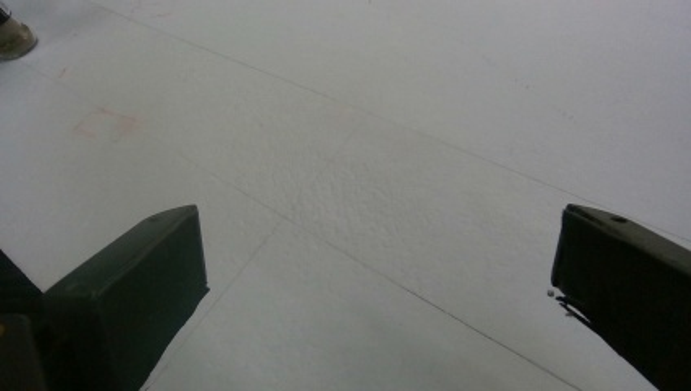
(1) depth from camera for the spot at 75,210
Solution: 22.6cm from the camera.
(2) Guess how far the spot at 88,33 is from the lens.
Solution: 33.5cm.
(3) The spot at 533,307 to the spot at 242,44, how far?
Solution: Roughly 28.6cm.
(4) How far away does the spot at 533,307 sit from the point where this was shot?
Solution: Maybe 16.8cm.
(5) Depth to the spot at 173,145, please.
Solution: The spot at 173,145 sits about 24.7cm away.
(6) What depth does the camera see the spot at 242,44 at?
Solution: 30.0cm.
